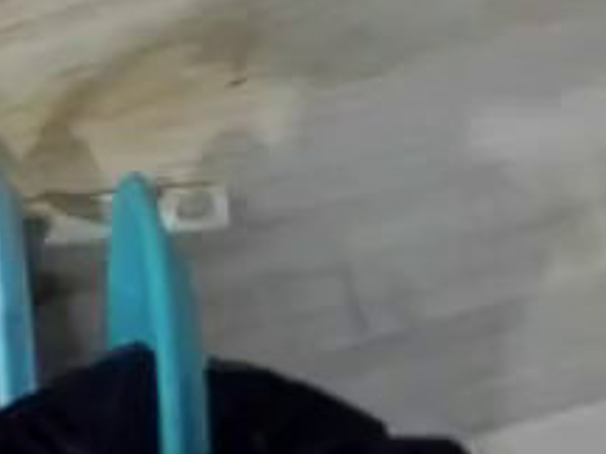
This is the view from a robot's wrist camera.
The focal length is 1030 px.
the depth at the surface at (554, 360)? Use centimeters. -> It's about 39 cm away.
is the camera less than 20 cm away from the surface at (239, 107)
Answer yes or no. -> No.
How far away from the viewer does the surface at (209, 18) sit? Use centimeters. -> Looks like 37 cm.
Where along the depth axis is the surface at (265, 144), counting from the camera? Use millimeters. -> It's about 374 mm away.
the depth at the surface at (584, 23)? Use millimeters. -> Looks like 395 mm.
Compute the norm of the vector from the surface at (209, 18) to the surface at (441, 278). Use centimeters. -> approx 13 cm
